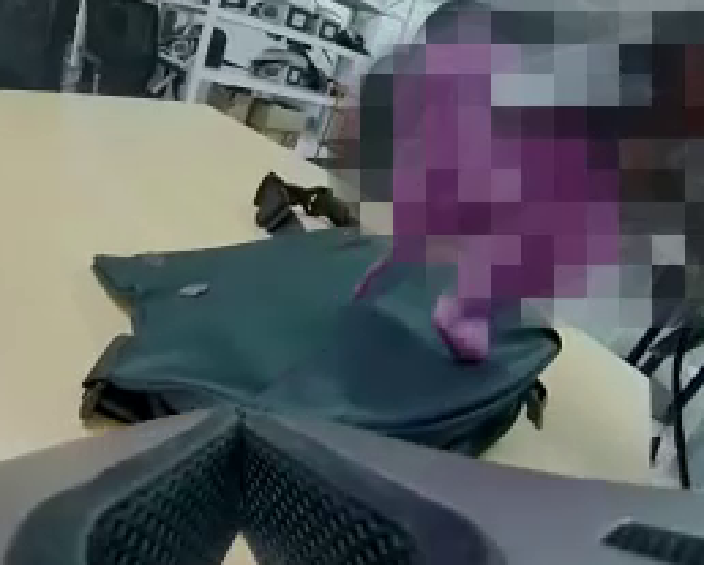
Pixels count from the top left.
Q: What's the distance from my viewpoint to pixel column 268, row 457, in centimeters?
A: 9.6 cm.
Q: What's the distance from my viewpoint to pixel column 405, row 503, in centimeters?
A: 7.6 cm.
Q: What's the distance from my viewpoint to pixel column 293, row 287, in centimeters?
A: 27.9 cm.
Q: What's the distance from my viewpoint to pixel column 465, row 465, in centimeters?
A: 9.1 cm.
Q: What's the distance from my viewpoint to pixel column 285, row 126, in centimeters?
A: 271.3 cm.
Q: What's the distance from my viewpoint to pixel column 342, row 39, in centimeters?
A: 279.5 cm.
